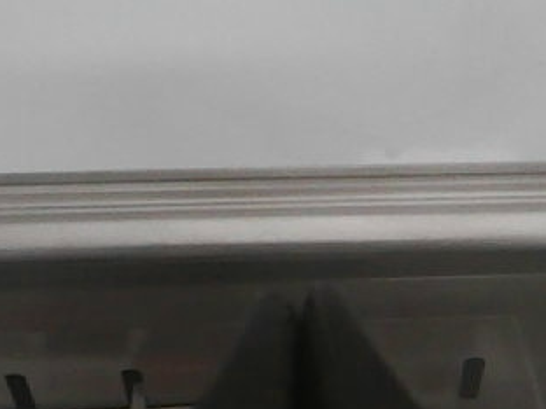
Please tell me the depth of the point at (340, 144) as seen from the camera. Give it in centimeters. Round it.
about 19 cm
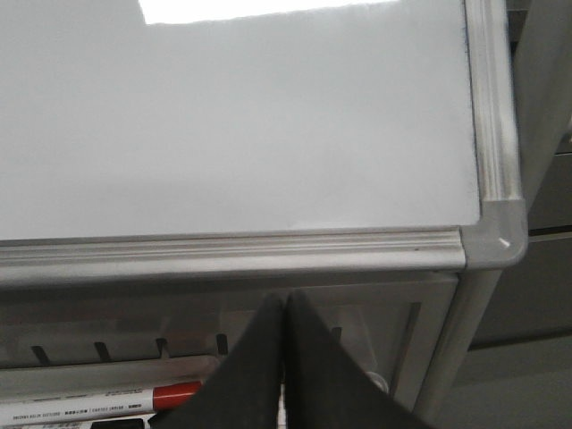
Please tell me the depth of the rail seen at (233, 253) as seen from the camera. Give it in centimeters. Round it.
about 19 cm
